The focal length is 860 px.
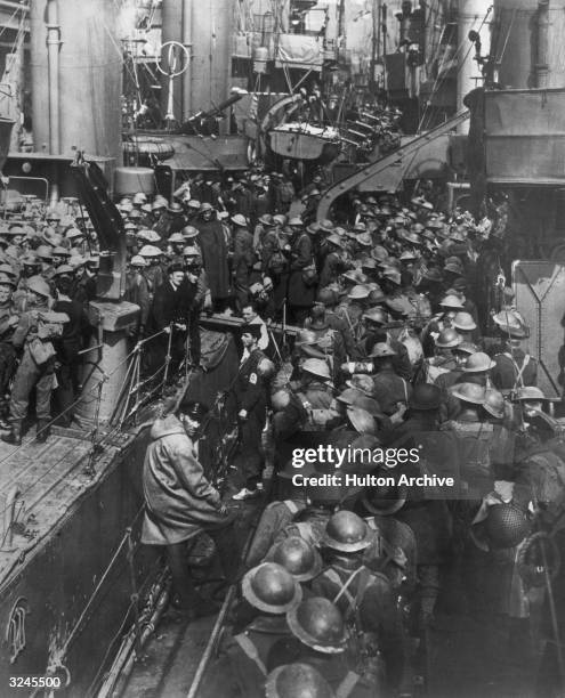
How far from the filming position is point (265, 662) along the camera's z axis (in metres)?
5.04

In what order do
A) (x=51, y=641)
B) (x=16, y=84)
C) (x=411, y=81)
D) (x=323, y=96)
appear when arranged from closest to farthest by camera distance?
(x=51, y=641)
(x=16, y=84)
(x=323, y=96)
(x=411, y=81)

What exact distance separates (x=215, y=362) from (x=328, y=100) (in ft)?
96.3

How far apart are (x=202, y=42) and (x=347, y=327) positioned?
24.7 m

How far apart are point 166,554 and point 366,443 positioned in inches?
102

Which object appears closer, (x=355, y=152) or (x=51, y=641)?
(x=51, y=641)

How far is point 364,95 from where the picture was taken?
49250 mm

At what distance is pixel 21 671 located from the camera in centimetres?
607

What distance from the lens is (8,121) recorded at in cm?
2117

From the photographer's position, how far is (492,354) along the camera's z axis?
36.1 ft

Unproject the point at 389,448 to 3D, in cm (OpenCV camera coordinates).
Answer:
(91, 84, 730)

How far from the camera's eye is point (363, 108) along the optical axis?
1492 inches

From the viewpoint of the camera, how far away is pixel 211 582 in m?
8.66

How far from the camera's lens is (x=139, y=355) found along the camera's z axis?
10.2 meters

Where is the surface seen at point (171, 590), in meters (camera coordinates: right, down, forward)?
(-1.10, 2.41, 8.62)

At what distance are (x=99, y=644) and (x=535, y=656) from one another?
3712 millimetres

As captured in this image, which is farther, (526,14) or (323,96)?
(323,96)

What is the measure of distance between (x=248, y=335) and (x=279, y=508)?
4461mm

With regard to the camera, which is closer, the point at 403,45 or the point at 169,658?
the point at 169,658

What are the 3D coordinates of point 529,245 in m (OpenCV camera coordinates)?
(5.02, -2.10, 17.59)

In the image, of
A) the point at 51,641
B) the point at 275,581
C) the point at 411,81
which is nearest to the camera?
the point at 275,581

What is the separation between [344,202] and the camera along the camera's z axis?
85.6 ft

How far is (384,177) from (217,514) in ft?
70.2
